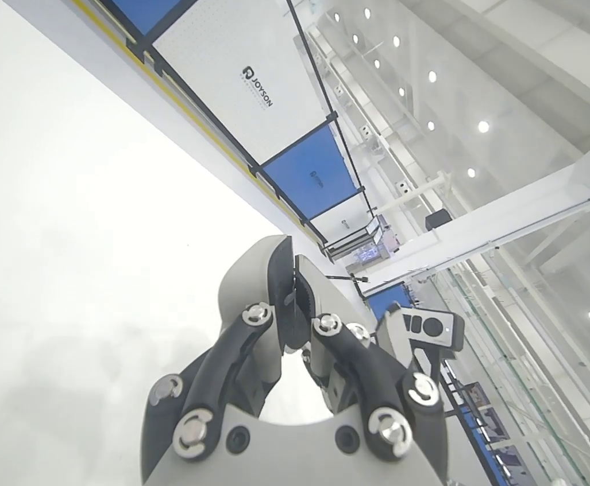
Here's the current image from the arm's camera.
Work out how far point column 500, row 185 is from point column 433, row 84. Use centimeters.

About 188.2 cm, straight-line.

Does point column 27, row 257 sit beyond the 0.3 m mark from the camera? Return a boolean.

False

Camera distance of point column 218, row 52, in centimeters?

Close to 190.9 cm.

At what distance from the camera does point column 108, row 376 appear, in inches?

Depth: 7.6 in.

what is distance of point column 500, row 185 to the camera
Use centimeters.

Maybe 361.7 cm.

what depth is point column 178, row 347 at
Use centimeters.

That's 26.5 cm.

